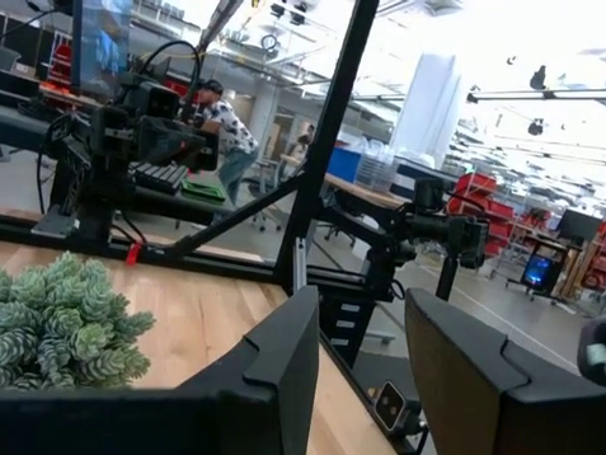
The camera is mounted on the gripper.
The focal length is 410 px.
(1) For the plant located at (36, 331), what's the left/right correction for the gripper? (Unit: m)
Solution: Left by 0.205 m
(2) in the cam frame, jaws up or down toward the plant located at (36, 331)
Solution: Down
(3) Given the gripper's current pointing direction, how far ahead of the fingertips is the plant located at (36, 331)? (Unit: m)
Solution: About 0.136 m
